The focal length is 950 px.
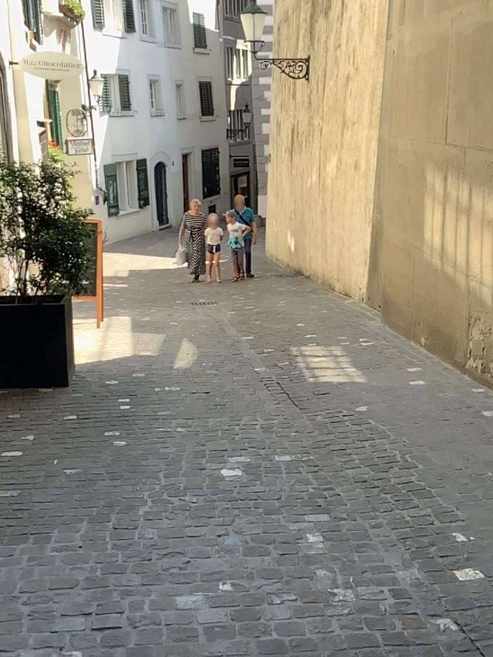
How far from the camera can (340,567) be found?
11.8 ft

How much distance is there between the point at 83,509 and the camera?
13.8ft

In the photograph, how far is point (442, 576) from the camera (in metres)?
3.48

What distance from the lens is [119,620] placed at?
318cm

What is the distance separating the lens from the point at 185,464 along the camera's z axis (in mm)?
4824

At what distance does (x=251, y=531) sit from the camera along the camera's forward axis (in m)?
3.94

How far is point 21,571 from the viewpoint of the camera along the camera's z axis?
357cm
